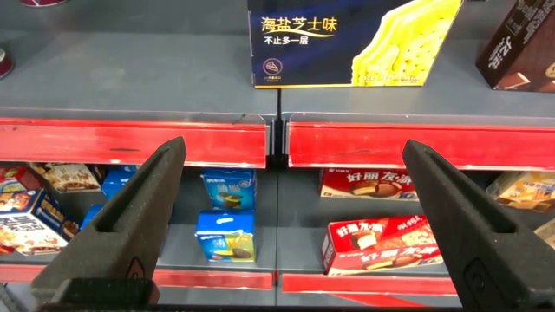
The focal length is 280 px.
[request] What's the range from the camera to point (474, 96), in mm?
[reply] The estimated depth of point (474, 96) from the camera is 264 mm.
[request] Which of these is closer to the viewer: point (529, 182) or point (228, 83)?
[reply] Checking point (529, 182) against point (228, 83), the one with less depth is point (228, 83).
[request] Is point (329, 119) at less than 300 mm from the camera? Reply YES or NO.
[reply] YES
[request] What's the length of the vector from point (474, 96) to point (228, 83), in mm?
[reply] Between point (474, 96) and point (228, 83), the distance is 231 mm.
